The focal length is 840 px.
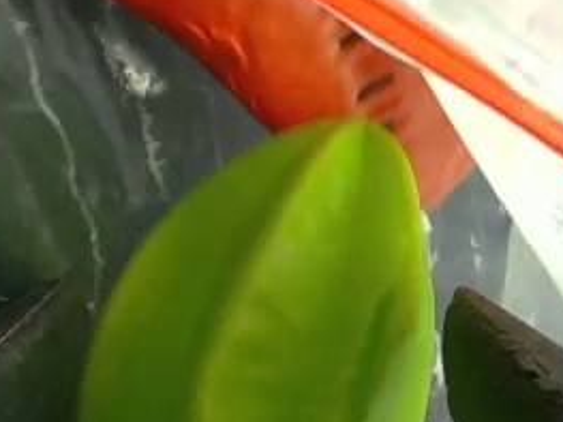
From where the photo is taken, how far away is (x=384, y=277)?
0.131 metres

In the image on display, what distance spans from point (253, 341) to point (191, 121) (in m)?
0.082

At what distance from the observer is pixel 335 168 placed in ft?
0.417

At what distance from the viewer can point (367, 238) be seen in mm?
130

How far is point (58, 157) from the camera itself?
153 mm

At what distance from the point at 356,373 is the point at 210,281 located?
2.7 cm

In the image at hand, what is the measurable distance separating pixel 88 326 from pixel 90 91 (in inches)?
1.78

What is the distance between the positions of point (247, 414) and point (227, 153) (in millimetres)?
93

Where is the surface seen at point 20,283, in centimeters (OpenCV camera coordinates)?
(-4.5, 1.3, 14.4)

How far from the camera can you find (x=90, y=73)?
6.35 inches

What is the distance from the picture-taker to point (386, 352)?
13.2 centimetres

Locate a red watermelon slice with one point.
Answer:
[240,24]

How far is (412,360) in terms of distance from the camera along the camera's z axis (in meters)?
0.137

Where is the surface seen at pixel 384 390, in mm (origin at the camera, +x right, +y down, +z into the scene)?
(16, 28, 134)

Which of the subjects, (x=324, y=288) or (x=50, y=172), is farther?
(x=50, y=172)

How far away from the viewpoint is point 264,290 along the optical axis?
0.403 ft

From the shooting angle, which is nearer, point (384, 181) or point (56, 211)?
point (384, 181)
